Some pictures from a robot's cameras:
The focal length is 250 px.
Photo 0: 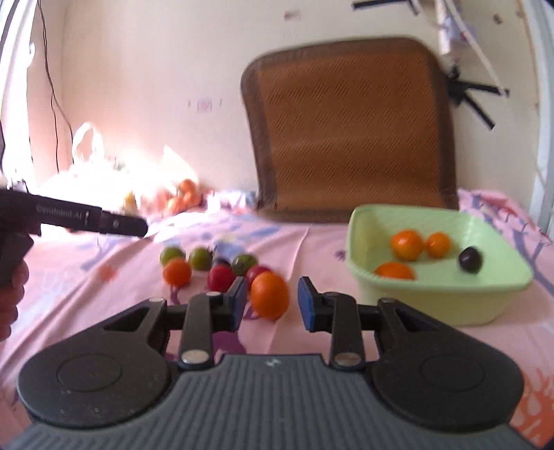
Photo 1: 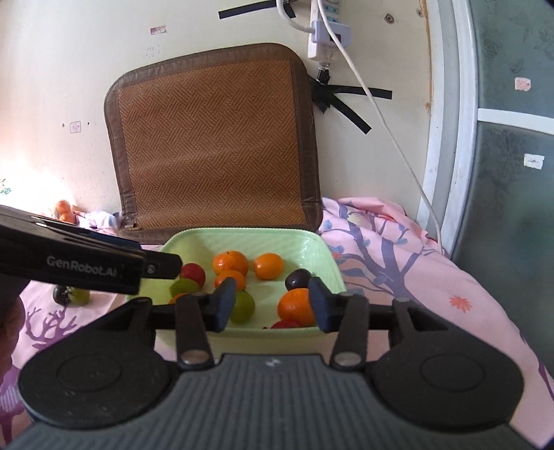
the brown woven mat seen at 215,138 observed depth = 16.6 inches.
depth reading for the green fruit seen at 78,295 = 8.5 inches.
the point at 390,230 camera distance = 16.8 inches.
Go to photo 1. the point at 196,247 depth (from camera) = 11.8 inches.
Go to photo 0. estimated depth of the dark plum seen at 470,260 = 8.3 inches.
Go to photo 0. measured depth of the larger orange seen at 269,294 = 7.6 inches.
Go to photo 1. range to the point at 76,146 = 16.4 inches.
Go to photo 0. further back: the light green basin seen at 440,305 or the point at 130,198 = The point at 130,198.
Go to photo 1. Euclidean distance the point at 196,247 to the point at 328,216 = 9.5 inches.
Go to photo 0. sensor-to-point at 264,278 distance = 8.0 inches.
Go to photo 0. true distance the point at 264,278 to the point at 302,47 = 16.2 inches.
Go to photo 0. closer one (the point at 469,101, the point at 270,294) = The point at 270,294.
